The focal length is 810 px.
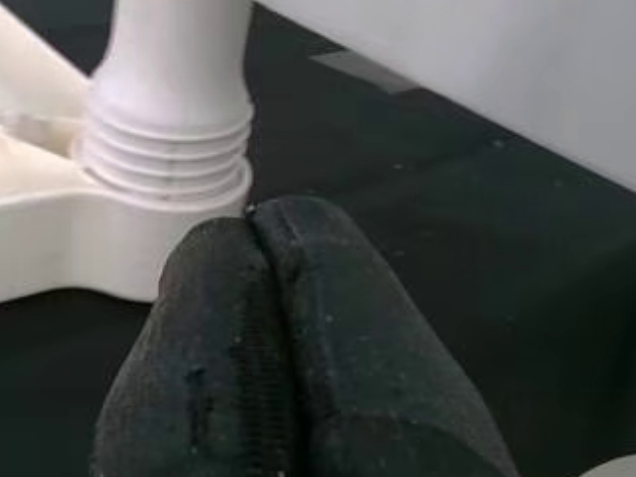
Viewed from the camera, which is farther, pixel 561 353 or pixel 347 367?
pixel 561 353

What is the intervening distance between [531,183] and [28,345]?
26.9 cm

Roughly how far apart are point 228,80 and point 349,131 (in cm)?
19.4

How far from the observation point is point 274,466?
0.062 meters

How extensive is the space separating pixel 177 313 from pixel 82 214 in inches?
7.30

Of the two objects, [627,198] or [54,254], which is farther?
[627,198]

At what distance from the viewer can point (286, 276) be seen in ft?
0.260

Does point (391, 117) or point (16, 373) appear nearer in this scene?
point (16, 373)

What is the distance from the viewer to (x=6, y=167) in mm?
251

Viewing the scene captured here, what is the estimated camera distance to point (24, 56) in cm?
34.8

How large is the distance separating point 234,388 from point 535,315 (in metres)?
0.285

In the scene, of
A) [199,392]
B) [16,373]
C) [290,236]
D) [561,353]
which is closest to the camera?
[199,392]

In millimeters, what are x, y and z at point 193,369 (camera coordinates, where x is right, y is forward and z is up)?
(-10, 66, -11)

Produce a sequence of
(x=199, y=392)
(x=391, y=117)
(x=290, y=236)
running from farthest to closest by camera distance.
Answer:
(x=391, y=117)
(x=290, y=236)
(x=199, y=392)

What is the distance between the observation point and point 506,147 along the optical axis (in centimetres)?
44.7

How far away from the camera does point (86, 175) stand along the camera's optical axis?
0.247 metres

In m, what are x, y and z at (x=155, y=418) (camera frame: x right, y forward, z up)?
(-0.013, 0.064, -0.014)

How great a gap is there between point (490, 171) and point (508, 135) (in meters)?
0.051

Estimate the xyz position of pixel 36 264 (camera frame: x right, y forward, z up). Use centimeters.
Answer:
(-8.8, 24.7, -0.9)

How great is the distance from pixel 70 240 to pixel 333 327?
19.6 centimetres

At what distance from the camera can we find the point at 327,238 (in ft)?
0.273

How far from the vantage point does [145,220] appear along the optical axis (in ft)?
0.818

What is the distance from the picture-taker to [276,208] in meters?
0.091
